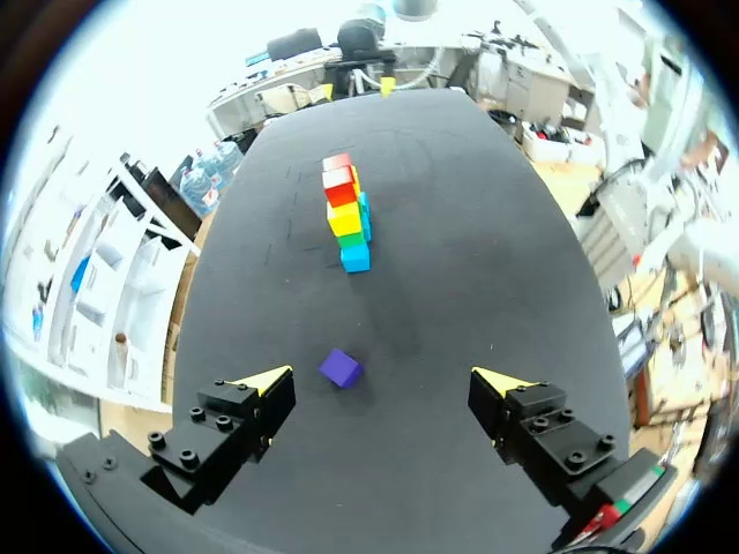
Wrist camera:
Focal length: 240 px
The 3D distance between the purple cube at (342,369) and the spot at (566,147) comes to 2224 millimeters.
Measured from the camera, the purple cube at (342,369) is 234 millimeters away.
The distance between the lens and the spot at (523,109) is 1329 millimeters.
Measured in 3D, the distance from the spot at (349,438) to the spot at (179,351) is 323 millimeters.
